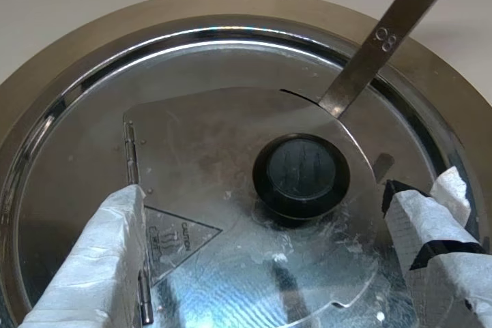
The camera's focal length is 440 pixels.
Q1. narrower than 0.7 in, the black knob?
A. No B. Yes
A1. A

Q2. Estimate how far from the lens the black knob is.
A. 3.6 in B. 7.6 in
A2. B

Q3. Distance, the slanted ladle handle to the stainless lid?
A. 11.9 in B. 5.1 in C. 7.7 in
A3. B

